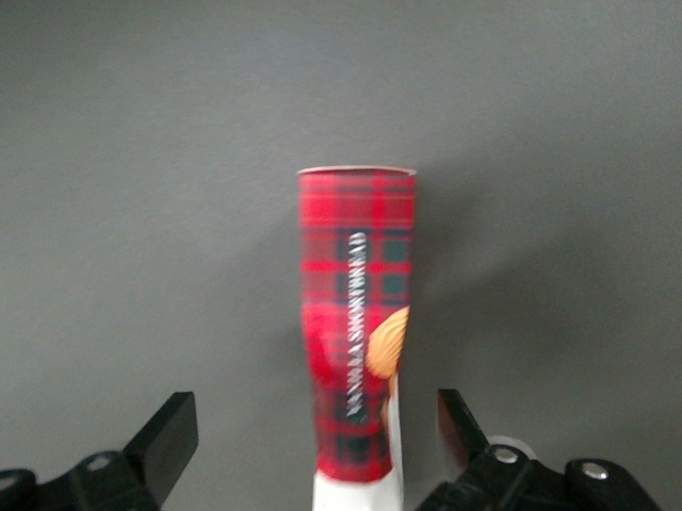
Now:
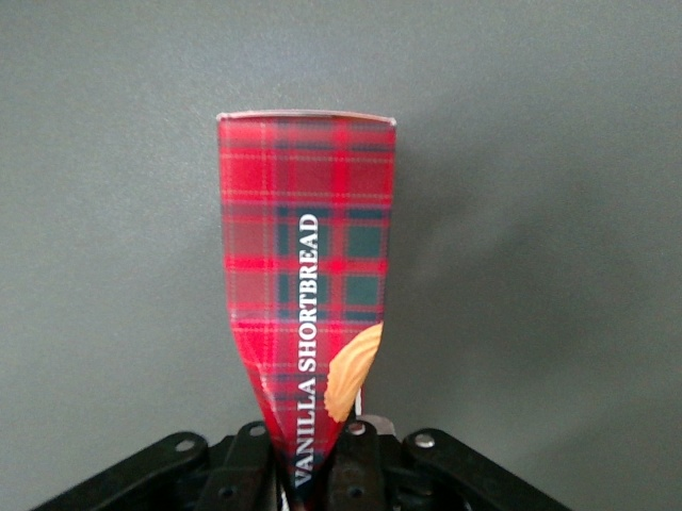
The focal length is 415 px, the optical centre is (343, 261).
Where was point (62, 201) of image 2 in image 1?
[158, 212]
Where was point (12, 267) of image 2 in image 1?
[113, 262]
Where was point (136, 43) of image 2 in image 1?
[231, 94]
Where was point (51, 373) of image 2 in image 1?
[133, 351]
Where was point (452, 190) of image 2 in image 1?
[473, 222]
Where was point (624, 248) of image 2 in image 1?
[613, 278]
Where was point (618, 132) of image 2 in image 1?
[610, 184]
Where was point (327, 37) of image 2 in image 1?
[381, 98]
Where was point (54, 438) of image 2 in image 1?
[129, 405]
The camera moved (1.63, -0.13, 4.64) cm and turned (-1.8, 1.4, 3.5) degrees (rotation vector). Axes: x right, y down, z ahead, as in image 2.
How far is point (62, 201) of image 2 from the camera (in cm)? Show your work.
Match in image 1: (158, 212)
Lens distortion: small
Without the rotation = (158, 212) rotated by (1.8, -1.4, -3.5) degrees = (142, 210)
Disparity in x = 142 - 62 = 80 px
Pixels from centre = 142 - 343 = -201 px
Depth = (focal length * move right - pixels from centre * move ahead) / disparity = (415 * 1.63 - (-201) * 4.64) / 80 = (676.45 - (-932.64)) / 80 = 1609.09 / 80 = 20.1 cm
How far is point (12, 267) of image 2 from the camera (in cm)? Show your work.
Match in image 1: (113, 262)
Lens distortion: small
Without the rotation = (113, 262) rotated by (1.8, -1.4, -3.5) degrees = (100, 263)
Disparity in x = 100 - 12 = 88 px
Pixels from centre = 100 - 343 = -243 px
Depth = (focal length * move right - pixels from centre * move ahead) / disparity = (415 * 1.63 - (-243) * 4.64) / 88 = (676.45 - (-1127.52)) / 88 = 1803.97 / 88 = 20.5 cm
